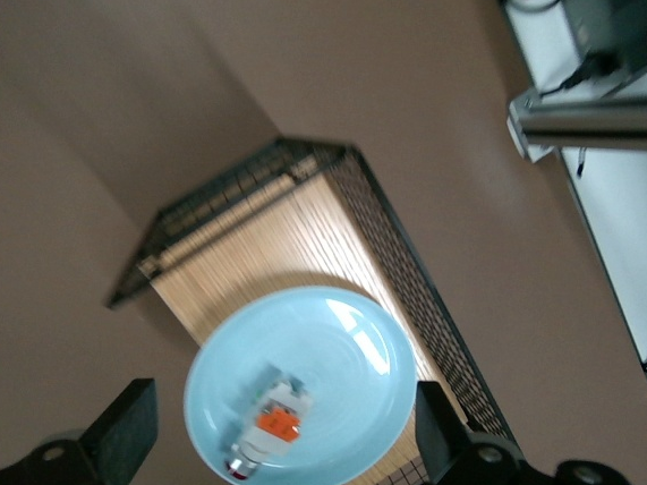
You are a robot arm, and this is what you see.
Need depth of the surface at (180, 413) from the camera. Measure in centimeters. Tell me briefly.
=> Looks like 51.3 cm.
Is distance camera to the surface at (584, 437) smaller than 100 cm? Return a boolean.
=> true
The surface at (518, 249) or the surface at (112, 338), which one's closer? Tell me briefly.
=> The surface at (112, 338), it seems.
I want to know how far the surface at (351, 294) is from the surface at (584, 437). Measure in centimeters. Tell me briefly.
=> About 57.4 cm apart.
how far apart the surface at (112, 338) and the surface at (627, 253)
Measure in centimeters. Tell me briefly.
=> My estimate is 66.2 cm.
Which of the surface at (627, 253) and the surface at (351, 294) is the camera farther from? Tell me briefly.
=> The surface at (627, 253) is further away.
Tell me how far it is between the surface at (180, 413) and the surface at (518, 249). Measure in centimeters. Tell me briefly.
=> Best guess: 46.3 cm.
